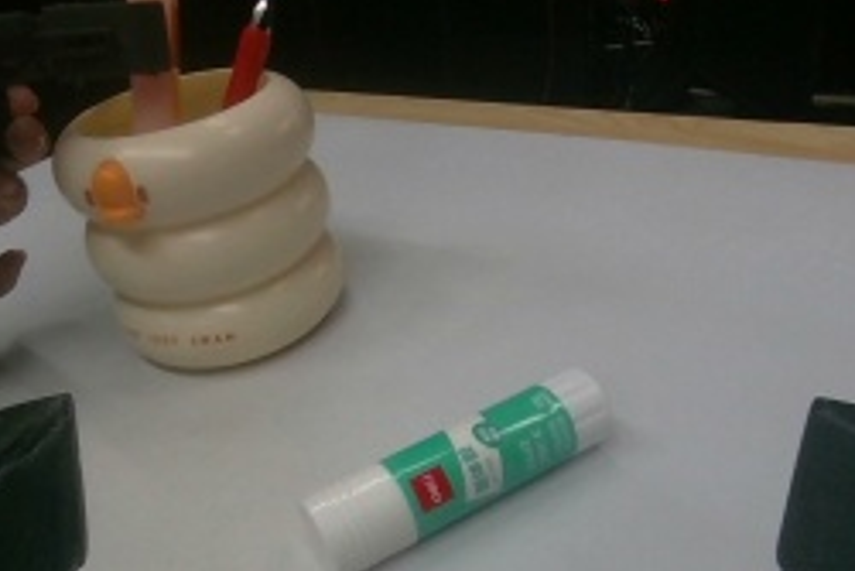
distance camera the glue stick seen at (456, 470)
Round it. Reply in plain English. The camera depth at the glue stick seen at (456, 470) is 8 inches.
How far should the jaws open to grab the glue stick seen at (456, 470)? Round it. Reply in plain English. The breadth of the glue stick seen at (456, 470) is about 1 inch.
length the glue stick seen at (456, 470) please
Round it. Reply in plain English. Judging from the image, the glue stick seen at (456, 470) is about 4 inches long.
